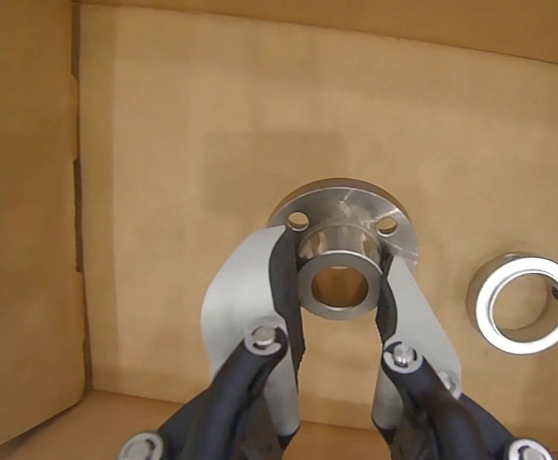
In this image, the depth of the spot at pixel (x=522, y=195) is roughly 6.2 in.
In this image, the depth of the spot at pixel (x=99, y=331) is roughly 8.0 in.
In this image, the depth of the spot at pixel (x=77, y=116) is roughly 7.4 in.
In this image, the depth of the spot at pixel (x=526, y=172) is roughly 6.2 in.
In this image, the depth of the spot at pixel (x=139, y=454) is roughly 2.8 in.
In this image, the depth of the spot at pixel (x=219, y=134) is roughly 7.1 in.
